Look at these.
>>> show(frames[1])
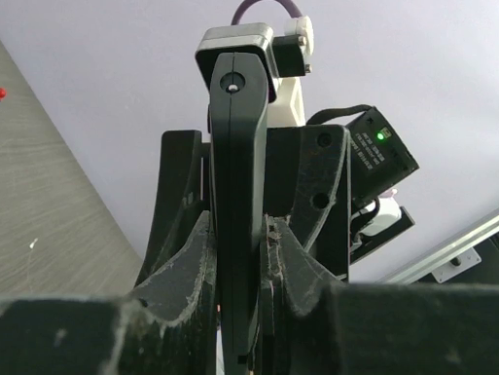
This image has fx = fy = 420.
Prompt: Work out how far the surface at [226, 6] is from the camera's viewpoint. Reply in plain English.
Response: Looks like 81.8 cm.

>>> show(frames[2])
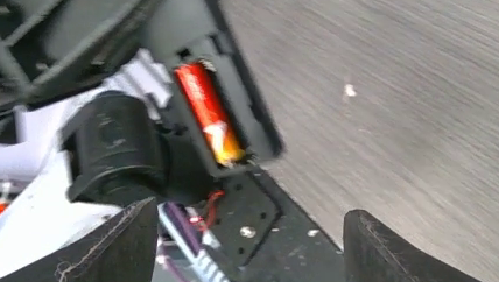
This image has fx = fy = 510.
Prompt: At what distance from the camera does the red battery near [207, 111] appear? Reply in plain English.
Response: The red battery near [207, 111] sits about 20.4 cm away.

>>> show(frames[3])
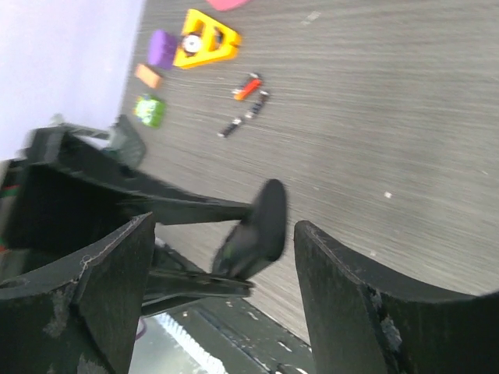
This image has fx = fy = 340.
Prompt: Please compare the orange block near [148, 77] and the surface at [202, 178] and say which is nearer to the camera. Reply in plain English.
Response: The nearer one is the surface at [202, 178].

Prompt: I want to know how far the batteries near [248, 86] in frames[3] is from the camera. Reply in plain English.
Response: Estimated at 47.0 cm.

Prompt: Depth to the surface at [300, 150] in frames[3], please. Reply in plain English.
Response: 41.9 cm.

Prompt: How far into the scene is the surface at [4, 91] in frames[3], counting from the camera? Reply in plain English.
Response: Depth: 60.6 cm.

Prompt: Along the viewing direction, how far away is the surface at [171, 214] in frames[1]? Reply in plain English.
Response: About 21.5 cm from the camera.

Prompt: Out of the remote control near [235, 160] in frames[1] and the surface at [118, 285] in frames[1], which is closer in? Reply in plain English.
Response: That would be the remote control near [235, 160] in frames[1].

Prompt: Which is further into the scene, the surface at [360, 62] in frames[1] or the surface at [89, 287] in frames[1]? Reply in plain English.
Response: The surface at [360, 62] in frames[1], by depth.

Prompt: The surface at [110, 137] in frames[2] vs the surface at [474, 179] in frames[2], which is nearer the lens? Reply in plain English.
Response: the surface at [474, 179] in frames[2]

